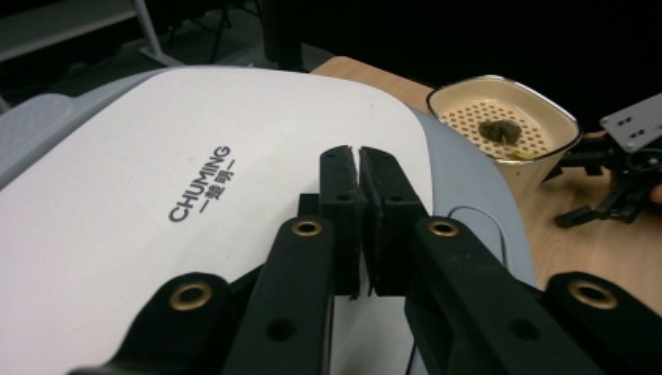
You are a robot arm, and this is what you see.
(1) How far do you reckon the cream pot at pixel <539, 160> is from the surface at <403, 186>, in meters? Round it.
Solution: Approx. 0.30 m.
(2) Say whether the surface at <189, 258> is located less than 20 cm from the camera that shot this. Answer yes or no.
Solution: Yes.
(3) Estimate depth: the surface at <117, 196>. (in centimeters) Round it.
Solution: Approx. 12 cm.
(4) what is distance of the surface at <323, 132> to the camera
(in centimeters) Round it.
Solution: Approx. 14 cm.
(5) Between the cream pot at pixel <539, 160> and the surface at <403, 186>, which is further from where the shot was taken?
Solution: The cream pot at pixel <539, 160>.
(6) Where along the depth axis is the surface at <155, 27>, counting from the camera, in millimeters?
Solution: Approx. 2016 mm.
